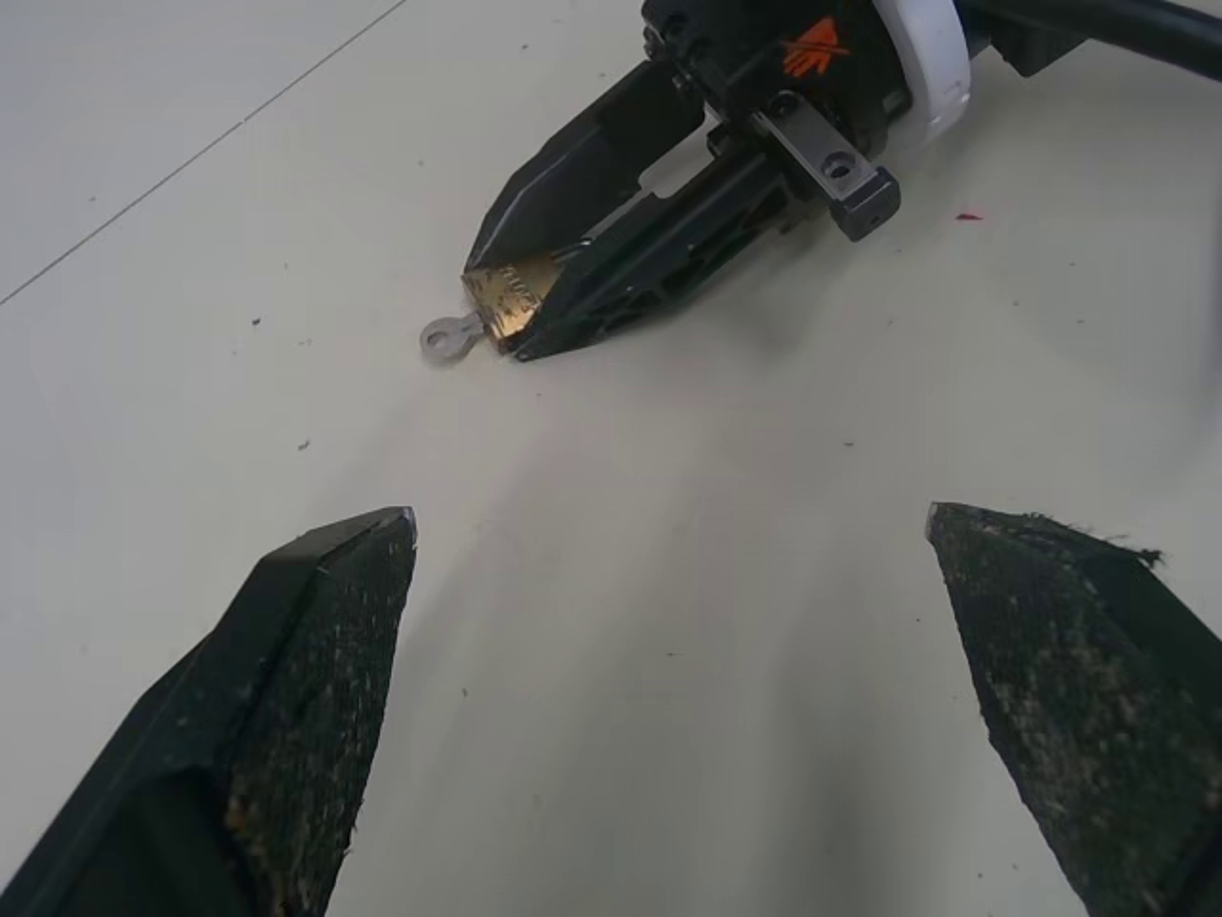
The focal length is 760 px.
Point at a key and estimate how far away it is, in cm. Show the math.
Pixel: (451, 337)
Edge pixels: (421, 344), (484, 336)
Size in pixels = sqrt((484 - 421)^2 + (344 - 336)^2) = 64 px
Physical size ≈ 1.7 cm
Depth = focal length * physical size / size in pixels = 760 * 1.7 / 64 = 20.2 cm
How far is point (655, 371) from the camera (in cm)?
18.8
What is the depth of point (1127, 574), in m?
0.071
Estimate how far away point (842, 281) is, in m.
0.197
